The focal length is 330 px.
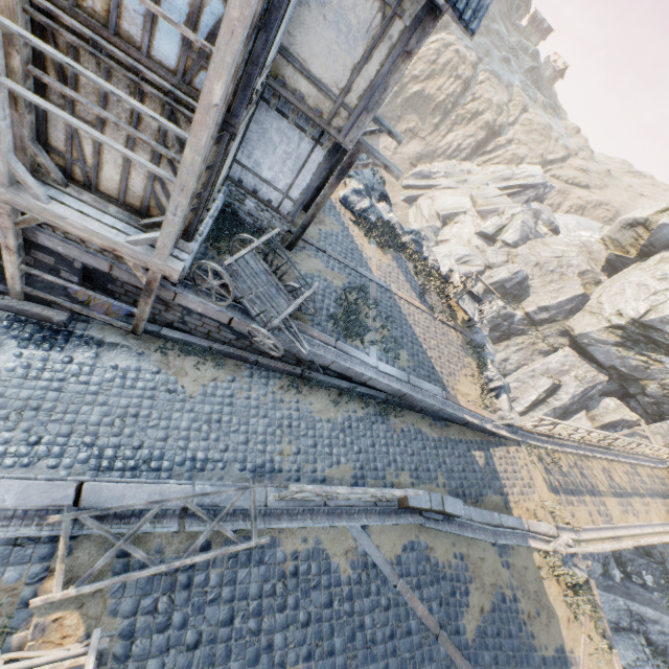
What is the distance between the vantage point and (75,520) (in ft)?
16.9

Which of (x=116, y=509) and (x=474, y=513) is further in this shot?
(x=474, y=513)

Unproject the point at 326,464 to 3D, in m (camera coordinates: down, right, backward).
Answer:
(3.78, -0.23, -9.70)

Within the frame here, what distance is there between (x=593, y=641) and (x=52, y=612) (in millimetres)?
13987

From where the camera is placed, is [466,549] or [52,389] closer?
[52,389]

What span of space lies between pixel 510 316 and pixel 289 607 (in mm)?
31293

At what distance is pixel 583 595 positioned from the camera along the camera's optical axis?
1077 cm

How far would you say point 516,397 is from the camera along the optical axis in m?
29.0

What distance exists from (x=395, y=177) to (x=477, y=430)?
9.50m

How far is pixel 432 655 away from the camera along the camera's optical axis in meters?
7.22

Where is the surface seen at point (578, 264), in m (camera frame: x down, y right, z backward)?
(-6.70, 23.53, -32.25)

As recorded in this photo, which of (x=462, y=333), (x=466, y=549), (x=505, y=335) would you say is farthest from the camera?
(x=505, y=335)

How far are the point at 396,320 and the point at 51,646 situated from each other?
449 inches

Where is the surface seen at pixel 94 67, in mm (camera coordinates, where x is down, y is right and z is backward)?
(-4220, -3790, -5285)

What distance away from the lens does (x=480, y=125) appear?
160ft

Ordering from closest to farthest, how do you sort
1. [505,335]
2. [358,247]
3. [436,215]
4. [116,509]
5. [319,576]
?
[116,509] < [319,576] < [358,247] < [505,335] < [436,215]

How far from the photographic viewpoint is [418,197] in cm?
4153

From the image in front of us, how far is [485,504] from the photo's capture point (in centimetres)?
1120

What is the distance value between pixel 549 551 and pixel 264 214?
1426cm

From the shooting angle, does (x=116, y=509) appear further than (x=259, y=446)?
No

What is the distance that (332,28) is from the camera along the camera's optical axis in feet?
21.3

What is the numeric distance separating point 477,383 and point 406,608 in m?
8.70

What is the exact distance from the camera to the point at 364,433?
10.8 m
